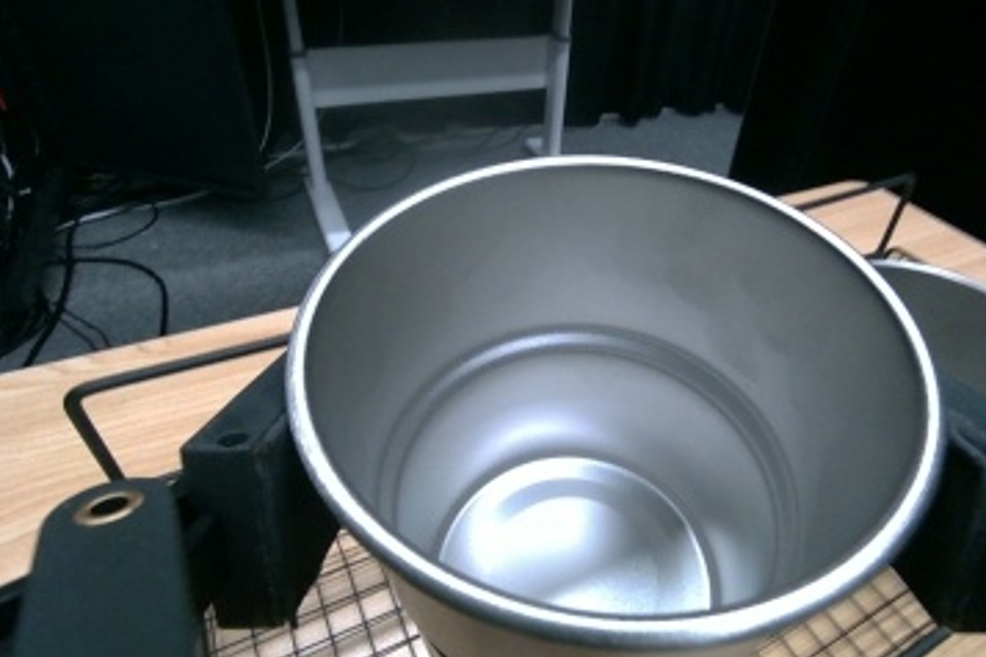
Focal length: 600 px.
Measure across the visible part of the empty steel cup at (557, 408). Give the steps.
Actual size ≈ 6.6 cm
Opposite edges: (288, 408), (937, 408)
Size in the image = 937 - 288 = 649 px
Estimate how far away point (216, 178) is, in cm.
142.7
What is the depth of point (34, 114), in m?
1.429
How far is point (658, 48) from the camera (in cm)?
217.8
